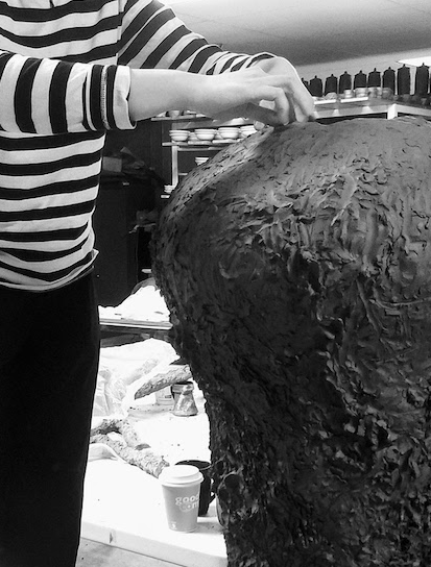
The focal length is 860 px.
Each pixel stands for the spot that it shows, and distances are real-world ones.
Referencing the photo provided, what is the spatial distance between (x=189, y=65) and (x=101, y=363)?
6.72 ft

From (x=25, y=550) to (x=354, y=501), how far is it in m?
0.61

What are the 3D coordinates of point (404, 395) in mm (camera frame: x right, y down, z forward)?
(197, 117, 919)

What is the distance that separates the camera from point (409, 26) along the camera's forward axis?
6.58m

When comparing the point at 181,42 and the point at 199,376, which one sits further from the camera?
the point at 181,42

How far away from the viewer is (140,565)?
3196 mm

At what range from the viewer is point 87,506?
1722 mm

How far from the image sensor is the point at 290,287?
2.90 feet

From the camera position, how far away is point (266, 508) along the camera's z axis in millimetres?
1013

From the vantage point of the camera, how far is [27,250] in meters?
1.18

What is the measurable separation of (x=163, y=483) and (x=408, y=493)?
0.71 metres

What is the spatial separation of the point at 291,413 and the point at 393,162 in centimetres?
29

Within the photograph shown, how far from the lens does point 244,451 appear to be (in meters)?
1.03

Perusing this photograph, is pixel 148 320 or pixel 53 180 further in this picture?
pixel 148 320

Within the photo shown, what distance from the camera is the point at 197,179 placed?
3.37 feet

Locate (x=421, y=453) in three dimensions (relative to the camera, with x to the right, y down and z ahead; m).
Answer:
(0.22, 0.18, 0.95)

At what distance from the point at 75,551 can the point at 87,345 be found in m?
0.35

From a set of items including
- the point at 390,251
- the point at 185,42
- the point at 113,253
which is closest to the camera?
the point at 390,251

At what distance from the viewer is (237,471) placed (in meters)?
1.04

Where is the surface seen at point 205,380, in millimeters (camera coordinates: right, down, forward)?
(-13, 117, 1042)

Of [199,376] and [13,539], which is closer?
[199,376]

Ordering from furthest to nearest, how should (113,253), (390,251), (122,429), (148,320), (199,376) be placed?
(113,253), (148,320), (122,429), (199,376), (390,251)

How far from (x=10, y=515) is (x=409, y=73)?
661 centimetres
